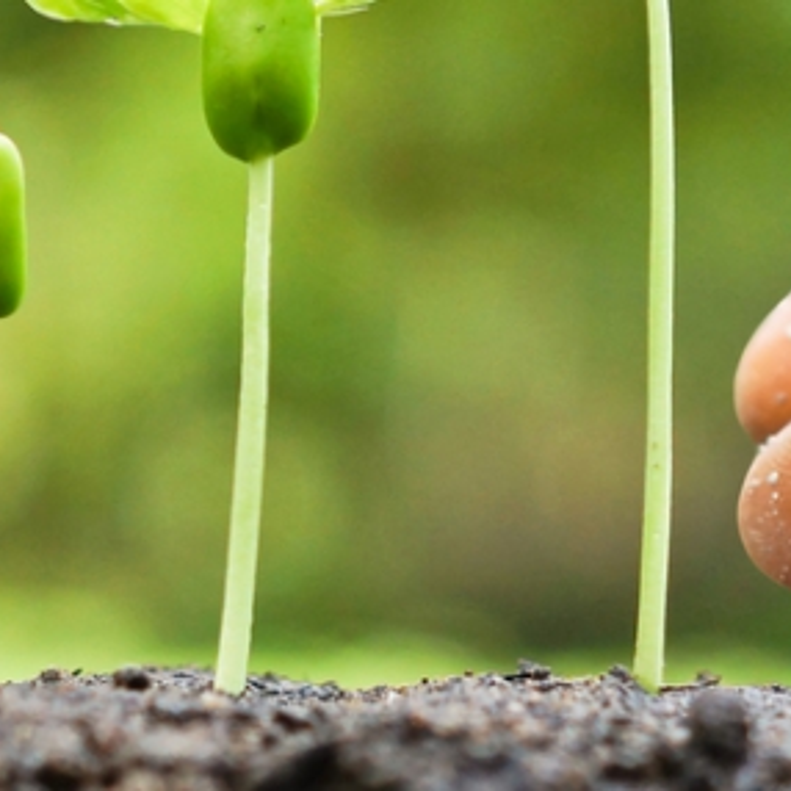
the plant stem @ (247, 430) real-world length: 2 inches.
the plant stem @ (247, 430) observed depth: 8 inches.
